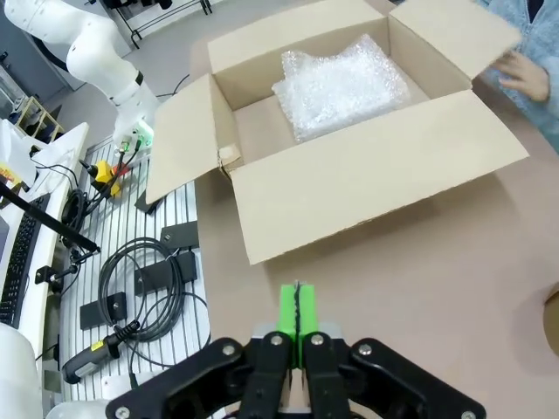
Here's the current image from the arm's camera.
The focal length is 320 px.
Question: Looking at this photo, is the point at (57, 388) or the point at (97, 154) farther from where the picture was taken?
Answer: point at (97, 154)

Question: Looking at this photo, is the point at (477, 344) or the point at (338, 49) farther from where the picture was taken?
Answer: point at (338, 49)

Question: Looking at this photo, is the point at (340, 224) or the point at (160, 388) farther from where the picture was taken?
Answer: point at (340, 224)

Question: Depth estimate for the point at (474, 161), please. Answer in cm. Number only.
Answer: 28.3

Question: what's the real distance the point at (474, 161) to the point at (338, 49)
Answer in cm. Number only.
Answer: 36.4

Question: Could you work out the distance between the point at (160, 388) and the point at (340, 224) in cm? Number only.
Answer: 24.1

